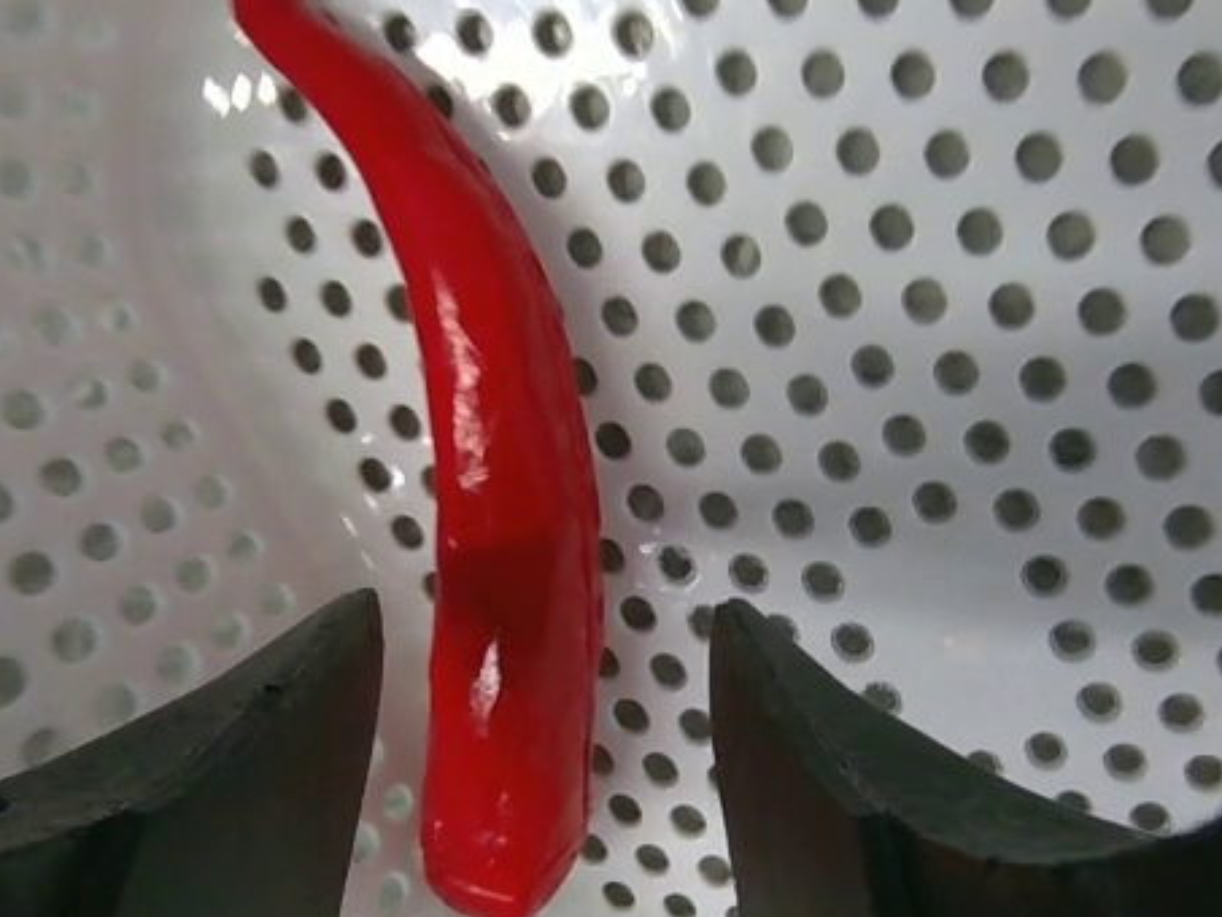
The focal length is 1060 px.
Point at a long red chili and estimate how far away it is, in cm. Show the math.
Location: (516, 645)
Opposite edges: (374, 53), (559, 882)
Size in the image = sqrt((559 - 374)**2 + (882 - 53)**2) = 849 px
Real size ~ 13.4 cm
Distance = focal length * real size / size in the image = 1060 * 13.4 / 849 = 16.7 cm
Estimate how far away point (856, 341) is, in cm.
16.1
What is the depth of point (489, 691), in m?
0.161
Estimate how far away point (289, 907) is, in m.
0.104
